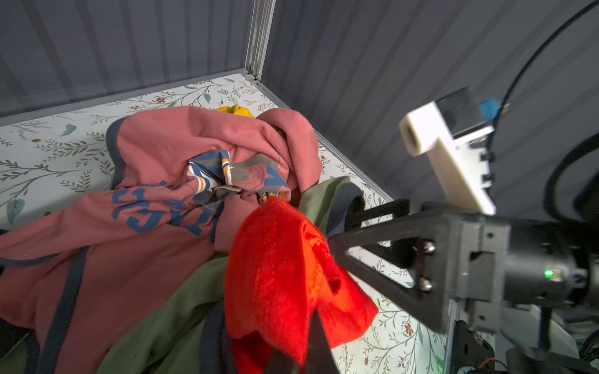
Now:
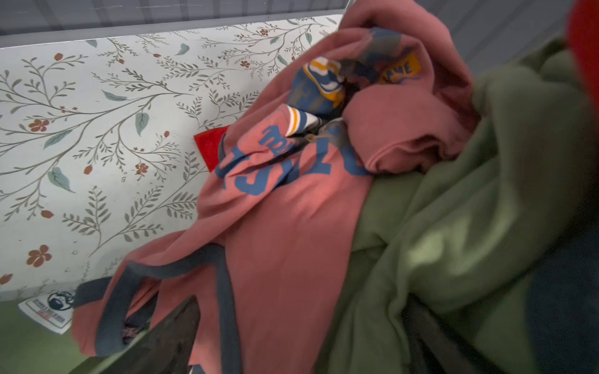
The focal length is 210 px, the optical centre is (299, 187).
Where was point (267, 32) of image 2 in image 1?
[163, 99]
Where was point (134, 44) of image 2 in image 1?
[8, 134]
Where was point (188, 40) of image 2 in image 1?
[75, 121]
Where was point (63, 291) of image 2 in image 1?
out of view
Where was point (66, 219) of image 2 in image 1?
out of view
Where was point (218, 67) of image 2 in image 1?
hidden
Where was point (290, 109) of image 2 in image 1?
moved
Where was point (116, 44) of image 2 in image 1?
out of view
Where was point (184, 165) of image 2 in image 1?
hidden
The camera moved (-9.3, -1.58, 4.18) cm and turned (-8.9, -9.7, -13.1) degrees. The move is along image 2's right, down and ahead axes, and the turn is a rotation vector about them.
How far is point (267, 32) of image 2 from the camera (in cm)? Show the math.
Match in image 1: (163, 99)
Lens distortion: small, but non-square pixels can throw off triangulation
Depth by eye ≈ 39.3 cm
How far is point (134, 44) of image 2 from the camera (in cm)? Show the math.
Match in image 1: (8, 134)
Lens distortion: small, but non-square pixels can throw off triangulation
Depth by eye ≈ 29.5 cm
